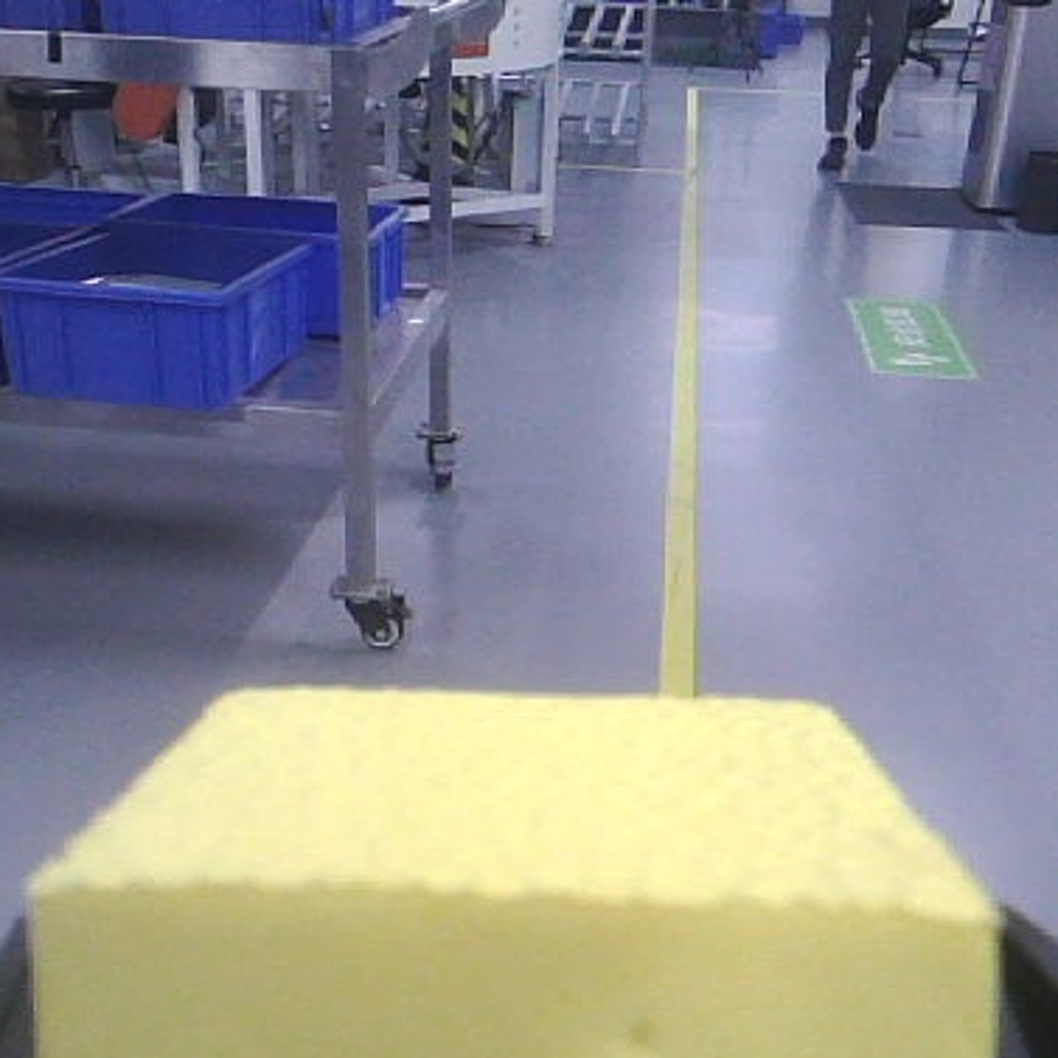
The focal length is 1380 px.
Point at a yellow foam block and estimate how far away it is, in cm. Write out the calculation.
Pixel: (514, 1039)
Edges: (35, 1017), (997, 1017)
Size in the image = 997 − 35 = 962 px
Physical size ≈ 5.1 cm
Depth = focal length × physical size / size in the image = 1380 × 5.1 / 962 = 7.3 cm
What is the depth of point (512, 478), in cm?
278.1
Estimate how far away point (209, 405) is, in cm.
195.4
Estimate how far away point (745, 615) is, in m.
2.276
